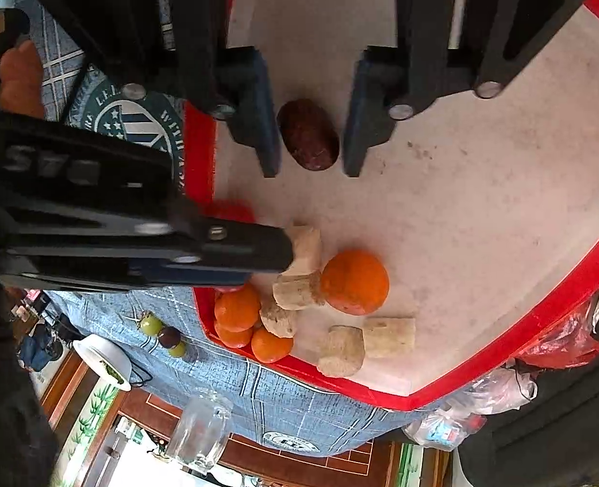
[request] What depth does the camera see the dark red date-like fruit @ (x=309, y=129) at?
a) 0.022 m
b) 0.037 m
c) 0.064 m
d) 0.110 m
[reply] d
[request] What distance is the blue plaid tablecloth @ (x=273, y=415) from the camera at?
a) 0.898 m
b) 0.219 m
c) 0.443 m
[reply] c
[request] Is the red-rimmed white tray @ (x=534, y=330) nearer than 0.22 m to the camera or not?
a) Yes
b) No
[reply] a
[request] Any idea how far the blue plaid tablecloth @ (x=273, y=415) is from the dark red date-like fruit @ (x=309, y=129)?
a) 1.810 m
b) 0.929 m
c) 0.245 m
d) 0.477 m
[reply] d
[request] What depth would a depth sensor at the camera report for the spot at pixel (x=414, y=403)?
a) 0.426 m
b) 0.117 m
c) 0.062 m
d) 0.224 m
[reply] d
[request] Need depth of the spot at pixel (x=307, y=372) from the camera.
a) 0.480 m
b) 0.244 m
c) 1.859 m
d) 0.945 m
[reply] b
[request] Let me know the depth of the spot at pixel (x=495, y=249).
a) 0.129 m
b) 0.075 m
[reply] a
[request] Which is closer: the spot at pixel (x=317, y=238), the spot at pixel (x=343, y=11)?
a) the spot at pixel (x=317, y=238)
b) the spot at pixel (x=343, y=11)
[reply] b
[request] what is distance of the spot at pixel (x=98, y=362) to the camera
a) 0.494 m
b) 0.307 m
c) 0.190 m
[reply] a
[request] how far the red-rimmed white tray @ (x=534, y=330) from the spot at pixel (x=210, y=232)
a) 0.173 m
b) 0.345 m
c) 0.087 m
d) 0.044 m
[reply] a
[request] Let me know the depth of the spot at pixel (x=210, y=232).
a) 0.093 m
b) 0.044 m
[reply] a
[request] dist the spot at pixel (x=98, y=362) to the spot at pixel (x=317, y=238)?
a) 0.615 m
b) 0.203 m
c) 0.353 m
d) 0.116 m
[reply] a
